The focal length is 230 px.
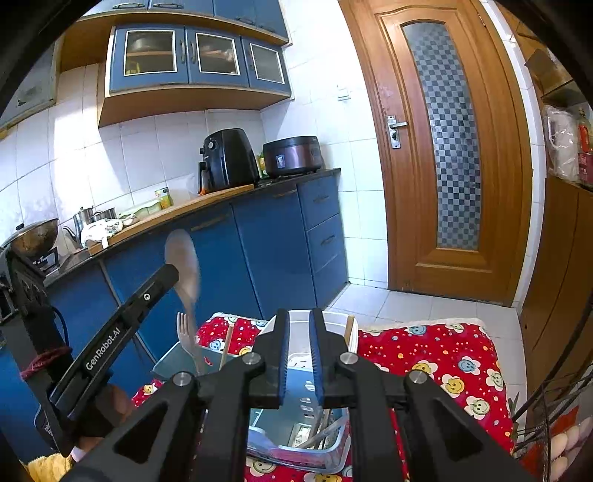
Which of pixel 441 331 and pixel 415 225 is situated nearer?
pixel 441 331

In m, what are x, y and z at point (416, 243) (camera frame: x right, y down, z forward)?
(0.664, -0.078, 1.146)

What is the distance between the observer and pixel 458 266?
3.429ft

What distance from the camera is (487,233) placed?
875 mm

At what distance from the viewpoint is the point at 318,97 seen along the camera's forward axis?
3.639 ft

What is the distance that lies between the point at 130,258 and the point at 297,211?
73.6 centimetres

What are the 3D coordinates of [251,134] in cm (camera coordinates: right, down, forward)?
(-30.7, -83.3, 135.5)

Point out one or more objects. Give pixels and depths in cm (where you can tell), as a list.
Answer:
- utensil basket (167,362): 20.2 cm
- fork (184,334)
- wooden door (445,148): 85.3 cm
- chopstick (226,345)
- red flowered cloth (445,356): 26.5 cm

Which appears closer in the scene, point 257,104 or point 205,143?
point 205,143

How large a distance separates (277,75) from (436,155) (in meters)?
1.019

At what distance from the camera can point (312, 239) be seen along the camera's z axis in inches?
45.57

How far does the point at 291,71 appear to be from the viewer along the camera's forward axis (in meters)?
1.098

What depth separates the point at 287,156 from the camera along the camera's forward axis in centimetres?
107.9

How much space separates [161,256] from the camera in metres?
0.554

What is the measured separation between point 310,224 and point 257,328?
0.770m

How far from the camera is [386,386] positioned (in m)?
0.066

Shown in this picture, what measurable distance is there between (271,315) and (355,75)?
1324 mm

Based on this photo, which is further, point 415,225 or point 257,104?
point 257,104
